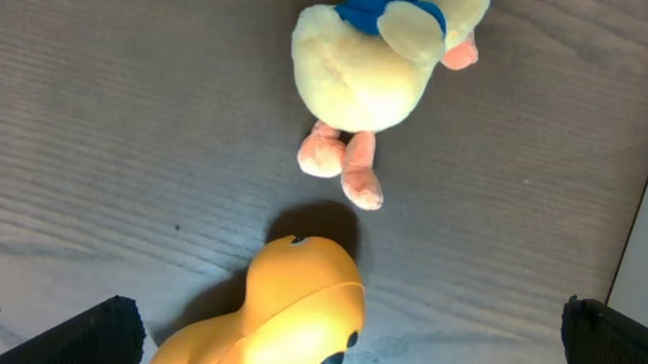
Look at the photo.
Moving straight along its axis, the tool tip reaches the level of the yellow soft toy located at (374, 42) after 5.5 inches.
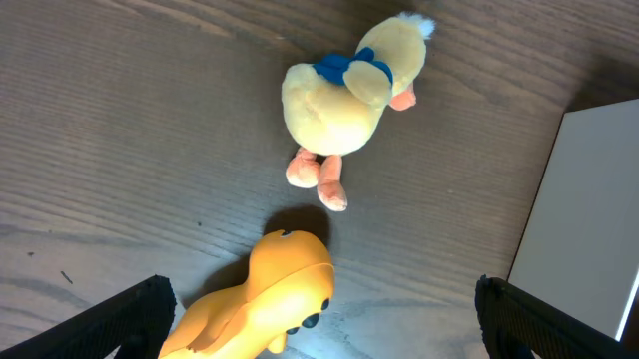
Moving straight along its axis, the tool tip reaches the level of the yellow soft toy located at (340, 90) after 5.5 inches.
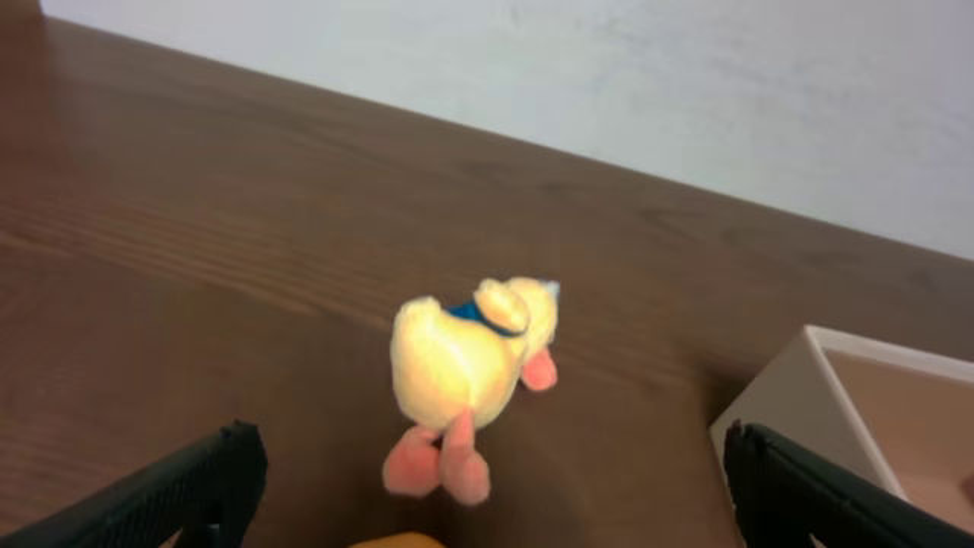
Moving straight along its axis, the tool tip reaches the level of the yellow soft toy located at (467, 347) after 5.2 inches.
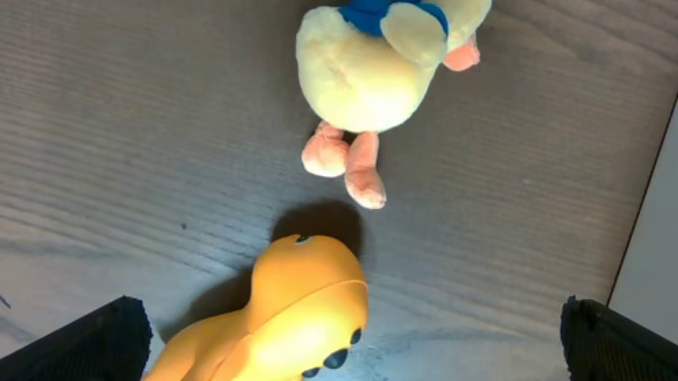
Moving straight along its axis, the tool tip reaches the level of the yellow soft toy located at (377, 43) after 5.5 inches.
